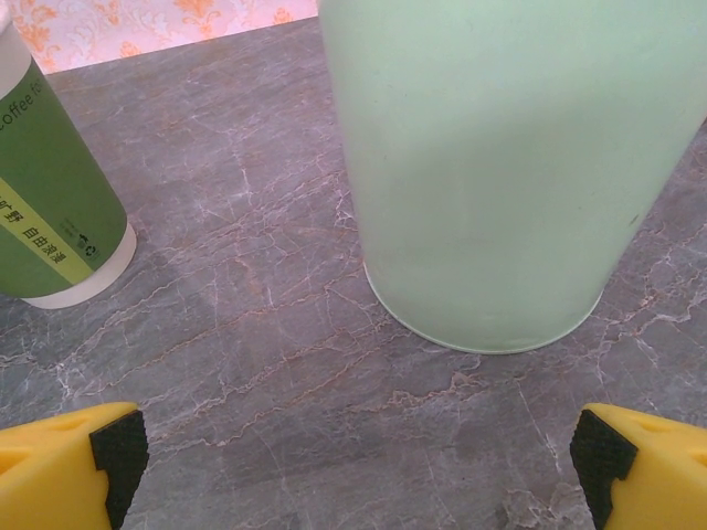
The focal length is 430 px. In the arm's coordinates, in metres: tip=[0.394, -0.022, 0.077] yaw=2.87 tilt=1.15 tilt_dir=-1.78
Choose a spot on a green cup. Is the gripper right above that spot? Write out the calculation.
Green cup: pixel (67, 236)
Going straight down, the gripper lands at: (386, 488)
Offset right in the image ≈ -0.126 m
Offset up in the image ≈ 0.088 m
Image right, in the arm's axes = (cos(yaw), sin(yaw)) = (cos(2.87), sin(2.87)) = (-0.963, 0.268)
Image up, in the arm's axes = (-sin(yaw), cos(yaw)) = (-0.268, -0.963)
Move = offset right × image right + offset up × image up = -0.126 × (-0.963, 0.268) + 0.088 × (-0.268, -0.963) = (0.098, -0.119) m
New position = tip + move = (0.394, -0.022) + (0.098, -0.119) = (0.492, -0.141) m
Length of the move = √(0.098² + (-0.119)²) = 0.154 m
Lined up (within 0.02 m)? 0.154 ≥ 0.02, so no
